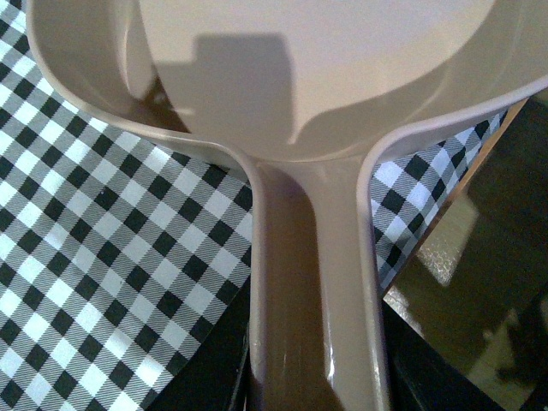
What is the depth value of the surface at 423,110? 15.4 centimetres.
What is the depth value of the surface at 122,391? 15.9 centimetres.
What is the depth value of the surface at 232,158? 9.3 centimetres.
